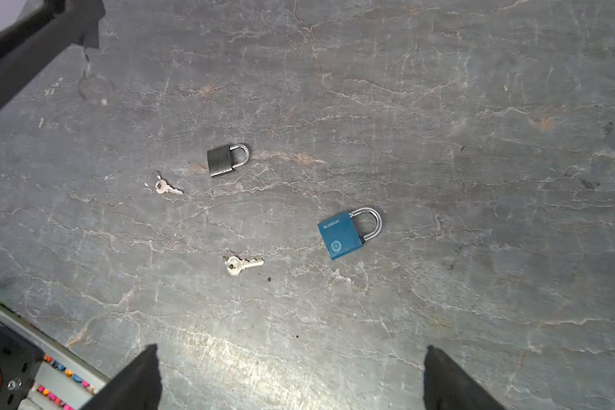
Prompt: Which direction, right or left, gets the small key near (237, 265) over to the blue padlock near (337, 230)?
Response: right

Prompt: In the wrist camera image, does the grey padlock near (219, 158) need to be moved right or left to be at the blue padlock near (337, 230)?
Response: right

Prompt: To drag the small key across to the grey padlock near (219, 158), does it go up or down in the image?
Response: up

